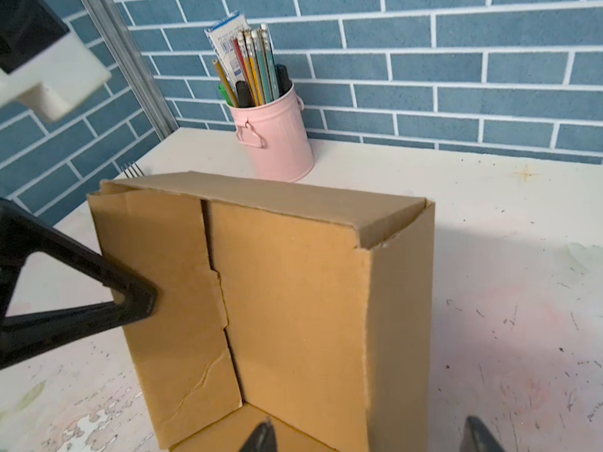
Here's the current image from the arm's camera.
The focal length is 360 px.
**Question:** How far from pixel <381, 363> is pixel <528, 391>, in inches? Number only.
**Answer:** 8.9

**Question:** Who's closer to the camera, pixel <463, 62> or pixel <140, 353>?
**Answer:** pixel <140, 353>

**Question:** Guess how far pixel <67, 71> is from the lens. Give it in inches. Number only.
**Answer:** 7.0

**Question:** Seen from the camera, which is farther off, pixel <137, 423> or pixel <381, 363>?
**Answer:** pixel <137, 423>

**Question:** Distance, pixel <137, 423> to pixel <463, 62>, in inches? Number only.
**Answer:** 19.8

